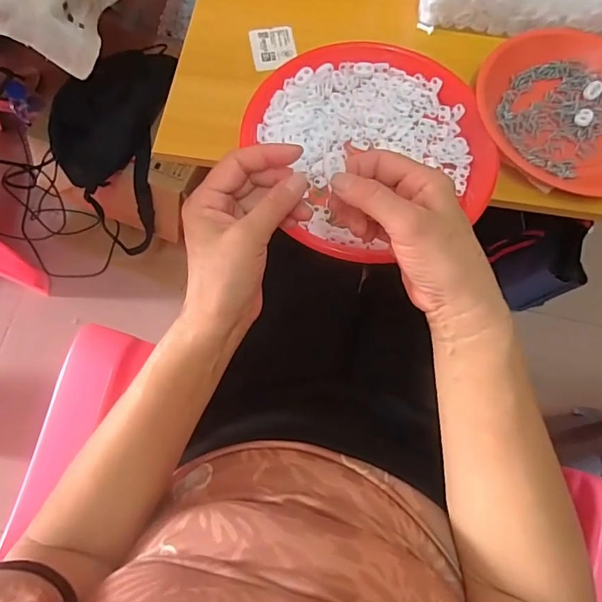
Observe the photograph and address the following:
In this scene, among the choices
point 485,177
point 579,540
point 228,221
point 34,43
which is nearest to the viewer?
point 228,221

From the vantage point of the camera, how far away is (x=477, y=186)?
1.462ft

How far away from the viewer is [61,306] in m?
0.897

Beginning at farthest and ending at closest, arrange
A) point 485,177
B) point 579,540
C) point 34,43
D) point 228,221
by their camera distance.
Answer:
point 34,43 > point 485,177 > point 579,540 > point 228,221

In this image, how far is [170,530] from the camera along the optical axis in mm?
327

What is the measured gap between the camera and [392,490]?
373 millimetres

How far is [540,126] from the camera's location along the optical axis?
468mm

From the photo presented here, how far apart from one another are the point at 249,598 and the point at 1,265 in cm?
74.1

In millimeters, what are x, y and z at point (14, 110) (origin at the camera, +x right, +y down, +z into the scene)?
(-531, -354, 784)

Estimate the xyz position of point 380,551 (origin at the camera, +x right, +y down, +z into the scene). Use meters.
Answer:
(0.049, 0.158, 0.318)

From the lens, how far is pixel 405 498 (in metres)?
0.374

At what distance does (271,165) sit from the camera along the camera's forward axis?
0.302m

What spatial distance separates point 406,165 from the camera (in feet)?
1.022

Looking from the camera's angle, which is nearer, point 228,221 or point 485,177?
point 228,221

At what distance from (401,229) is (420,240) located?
13 mm

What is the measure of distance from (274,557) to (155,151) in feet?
1.246

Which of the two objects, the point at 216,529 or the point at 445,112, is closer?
the point at 216,529

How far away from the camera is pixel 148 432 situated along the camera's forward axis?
0.319 m

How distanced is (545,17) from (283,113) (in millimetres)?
292

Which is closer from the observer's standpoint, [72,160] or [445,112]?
[445,112]

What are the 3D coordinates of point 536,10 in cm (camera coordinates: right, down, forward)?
(24.1, -30.2, 46.8)

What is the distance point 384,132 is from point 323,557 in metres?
0.369

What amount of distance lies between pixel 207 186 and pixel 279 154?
5.3cm
